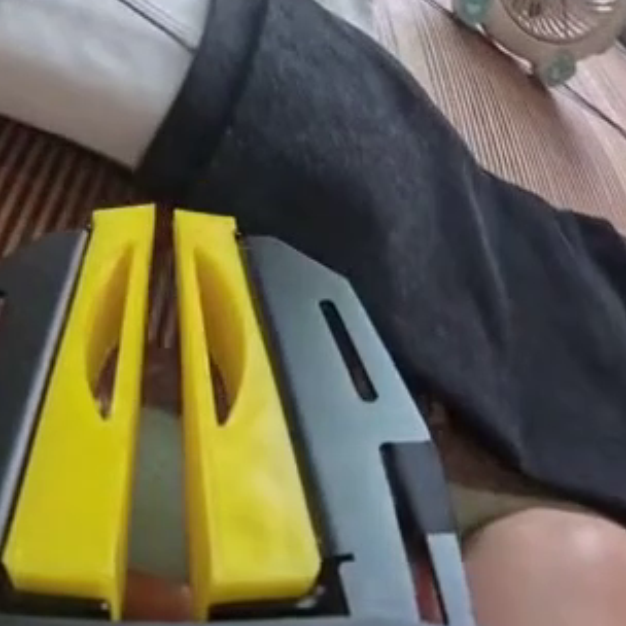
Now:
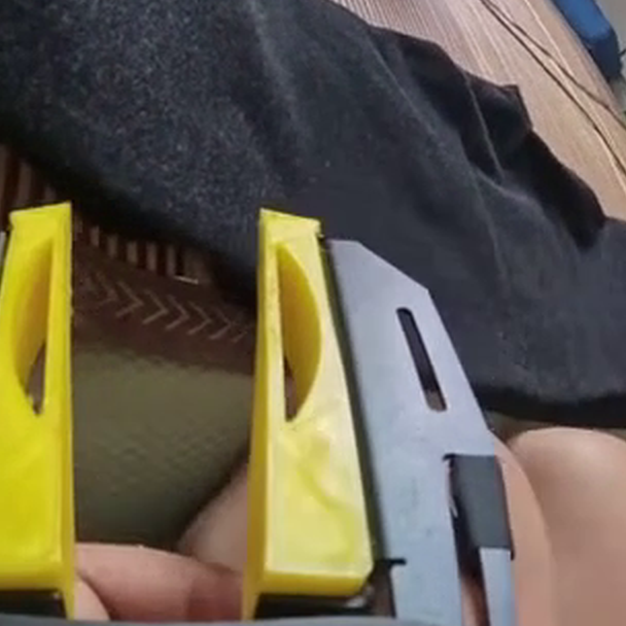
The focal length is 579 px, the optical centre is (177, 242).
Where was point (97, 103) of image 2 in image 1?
[404, 310]
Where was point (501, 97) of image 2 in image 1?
out of view
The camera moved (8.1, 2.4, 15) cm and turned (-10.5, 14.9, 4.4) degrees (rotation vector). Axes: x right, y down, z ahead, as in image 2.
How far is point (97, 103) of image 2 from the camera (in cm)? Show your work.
In image 1: (404, 310)
Lens distortion: too large to triangulate
Estimated depth ≈ 23.0 cm
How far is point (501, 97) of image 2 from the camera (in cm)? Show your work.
In image 1: out of view, so can't triangulate
Estimated depth ≈ 55.9 cm
